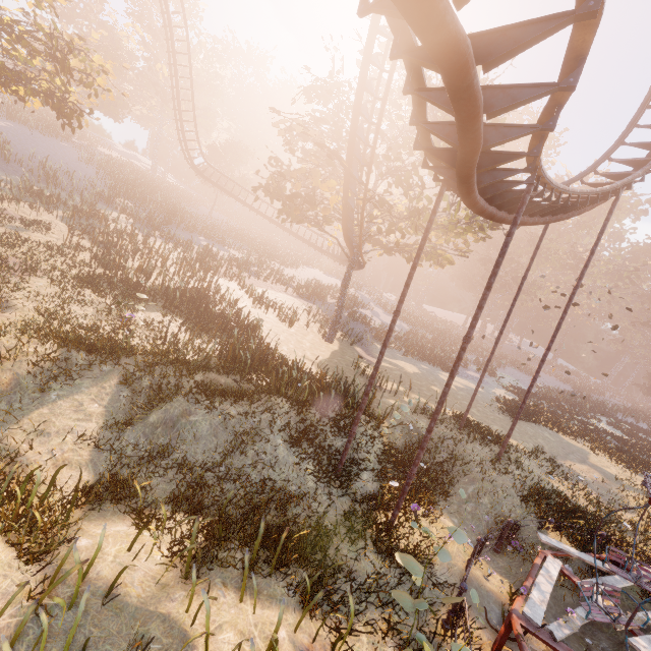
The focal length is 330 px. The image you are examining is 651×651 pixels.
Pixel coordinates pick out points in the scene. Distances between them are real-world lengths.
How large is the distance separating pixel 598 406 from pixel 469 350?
16.0 metres

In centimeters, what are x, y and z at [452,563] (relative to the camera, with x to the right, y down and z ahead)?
(334, 627, 859)

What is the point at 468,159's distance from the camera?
5.27m

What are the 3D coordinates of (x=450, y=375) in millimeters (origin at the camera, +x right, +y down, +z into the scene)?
(3233, 1306, 8445)

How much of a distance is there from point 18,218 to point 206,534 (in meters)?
20.0

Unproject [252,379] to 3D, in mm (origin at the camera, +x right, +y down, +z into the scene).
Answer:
(-2938, 2198, 13148)

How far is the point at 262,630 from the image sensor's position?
5.61 m

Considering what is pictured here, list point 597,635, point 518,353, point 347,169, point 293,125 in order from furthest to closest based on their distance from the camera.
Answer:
point 518,353
point 293,125
point 347,169
point 597,635

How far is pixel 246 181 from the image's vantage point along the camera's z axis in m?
49.2

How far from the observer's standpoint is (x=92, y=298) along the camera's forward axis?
14391 mm

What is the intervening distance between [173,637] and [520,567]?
374 inches

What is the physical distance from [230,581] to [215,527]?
48.0 inches

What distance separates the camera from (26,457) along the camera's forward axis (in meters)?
7.45

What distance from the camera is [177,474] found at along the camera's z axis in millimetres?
8695

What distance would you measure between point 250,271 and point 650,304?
7235 cm

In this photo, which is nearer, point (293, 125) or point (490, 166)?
point (490, 166)

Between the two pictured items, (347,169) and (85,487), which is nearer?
(85,487)

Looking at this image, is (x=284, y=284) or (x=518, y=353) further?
(x=518, y=353)

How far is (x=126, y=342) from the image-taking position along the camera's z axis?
12484 mm

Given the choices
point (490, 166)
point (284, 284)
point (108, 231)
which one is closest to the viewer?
point (490, 166)

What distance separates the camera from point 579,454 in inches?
760

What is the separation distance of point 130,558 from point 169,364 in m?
6.28

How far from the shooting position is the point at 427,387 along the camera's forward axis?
22.3 m
